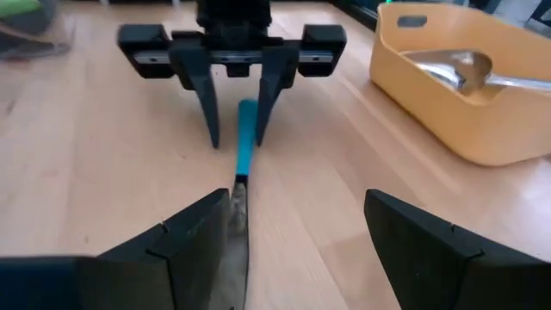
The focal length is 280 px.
Could you work out how far sideways the hand must move to line up with the steel scoop at (452, 69)? Answer: 179 millimetres to the right
In the wrist camera's image, what's the vertical gap between the steel scoop at (452, 69) and the gripper's pointing direction? Answer: 36 millimetres up
Given the gripper's current pointing direction, how far ahead of the fingertips is the steel scoop at (452, 69)? Answer: approx. 211 millimetres
